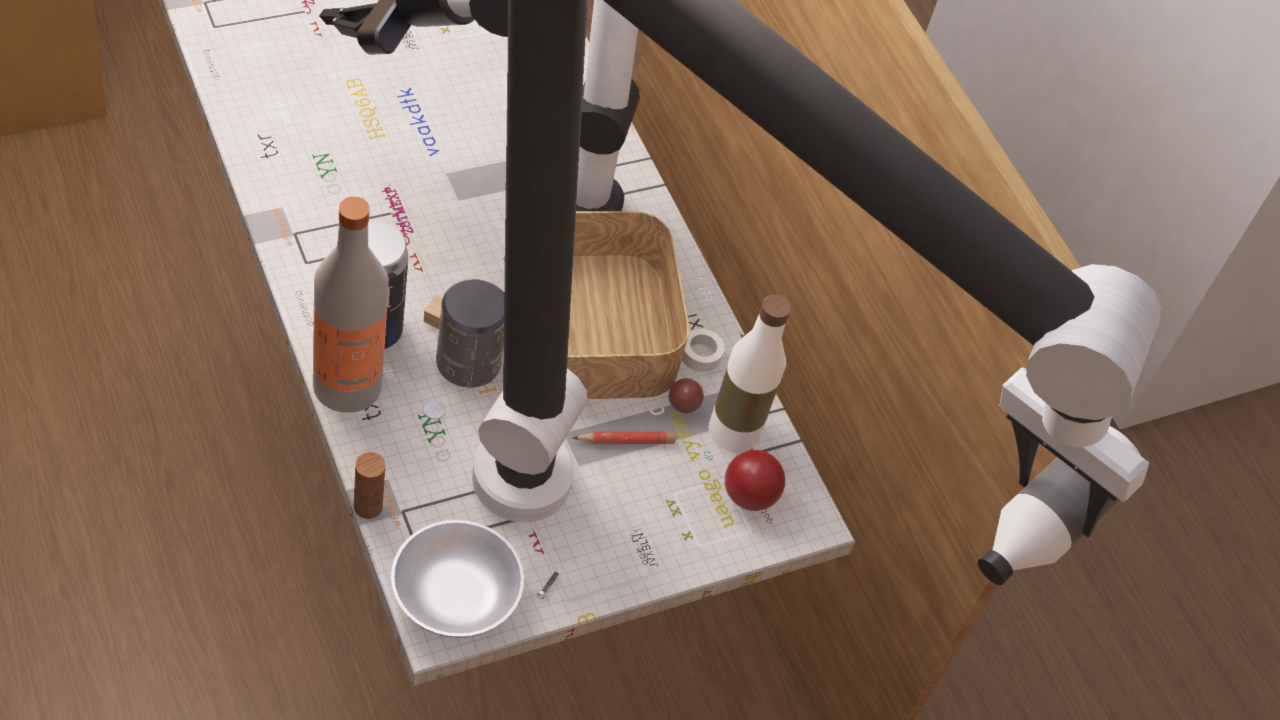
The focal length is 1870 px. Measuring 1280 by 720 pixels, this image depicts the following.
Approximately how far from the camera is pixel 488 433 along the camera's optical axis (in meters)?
1.910

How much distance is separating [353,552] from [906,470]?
37.97 inches

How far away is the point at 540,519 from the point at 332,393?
26.5 cm

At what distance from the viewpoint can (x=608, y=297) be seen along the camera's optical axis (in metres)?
2.199

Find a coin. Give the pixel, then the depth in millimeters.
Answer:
[434, 409], 2071 millimeters

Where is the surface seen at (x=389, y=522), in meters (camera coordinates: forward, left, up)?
(1.980, 0.265, -0.172)

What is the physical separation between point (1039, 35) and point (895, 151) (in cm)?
195.1

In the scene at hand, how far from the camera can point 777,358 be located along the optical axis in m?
1.981

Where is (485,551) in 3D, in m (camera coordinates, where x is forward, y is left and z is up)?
(1.960, 0.162, -0.201)

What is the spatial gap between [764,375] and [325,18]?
632 mm

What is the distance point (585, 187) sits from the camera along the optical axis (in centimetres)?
220.5

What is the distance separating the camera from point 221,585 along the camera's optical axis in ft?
9.437

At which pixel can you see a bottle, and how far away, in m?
(349, 316), 1.914 m

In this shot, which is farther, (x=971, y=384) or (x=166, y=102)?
(x=166, y=102)

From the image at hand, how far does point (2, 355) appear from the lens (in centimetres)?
306.3

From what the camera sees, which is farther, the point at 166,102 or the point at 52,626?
the point at 166,102

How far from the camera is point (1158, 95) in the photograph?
2.994 metres

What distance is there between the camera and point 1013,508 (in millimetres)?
1663

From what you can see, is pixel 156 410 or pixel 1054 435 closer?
pixel 1054 435
